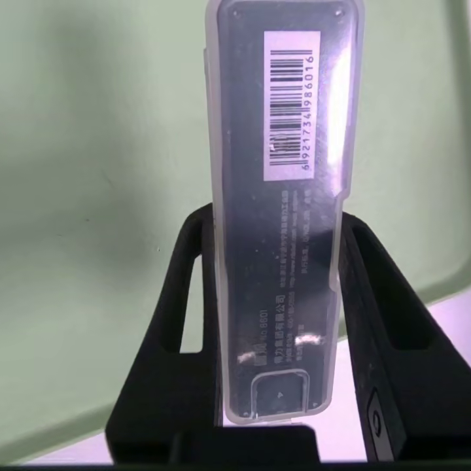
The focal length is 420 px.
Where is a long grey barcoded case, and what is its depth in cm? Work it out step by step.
Pixel: (282, 216)
Opposite edges: (214, 212), (342, 212)
Size in pixels = 342 − 214 = 128 px
True size ≈ 4.1 cm
Distance from the camera = focal length × true size ÷ size in pixels = 420 × 4.1 ÷ 128 = 13.5 cm
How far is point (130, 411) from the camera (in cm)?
8.4
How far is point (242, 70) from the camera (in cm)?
11.7
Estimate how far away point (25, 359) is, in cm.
21.5
